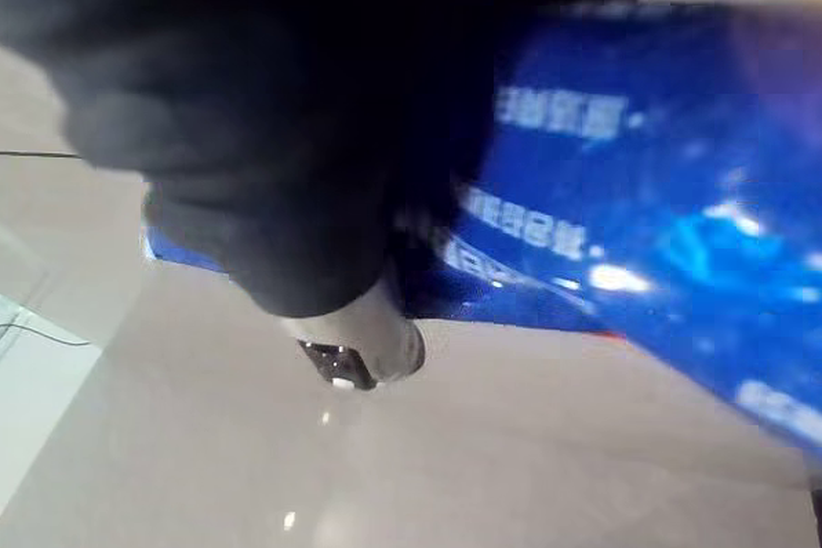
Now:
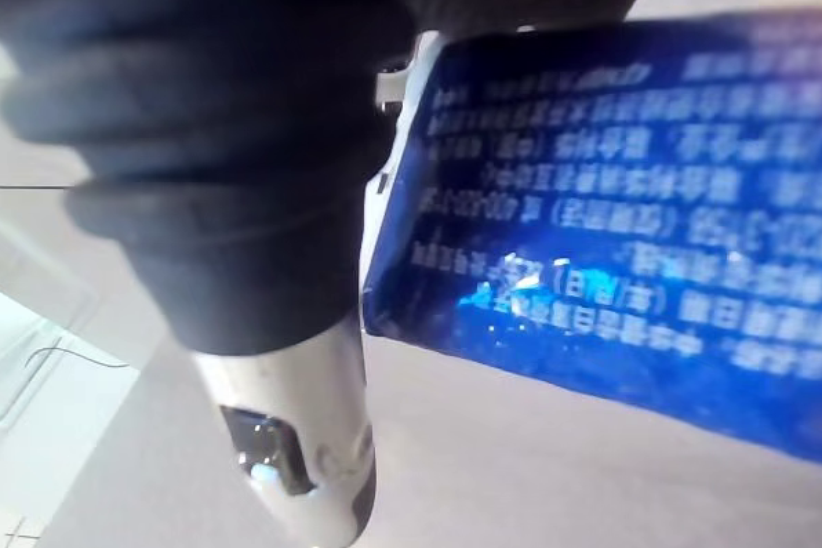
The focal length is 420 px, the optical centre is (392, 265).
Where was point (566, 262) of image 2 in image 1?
moved
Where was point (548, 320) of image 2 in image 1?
moved
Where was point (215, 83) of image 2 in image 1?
on the gripper
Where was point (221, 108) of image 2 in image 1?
on the gripper
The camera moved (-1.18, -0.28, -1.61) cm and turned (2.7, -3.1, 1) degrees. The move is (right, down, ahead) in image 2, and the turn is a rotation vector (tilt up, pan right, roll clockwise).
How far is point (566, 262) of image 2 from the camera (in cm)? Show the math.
In image 1: it moved, so can't triangulate
Depth ≈ 7.0 cm
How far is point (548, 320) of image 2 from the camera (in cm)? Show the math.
In image 1: it moved, so can't triangulate
Depth ≈ 7.2 cm
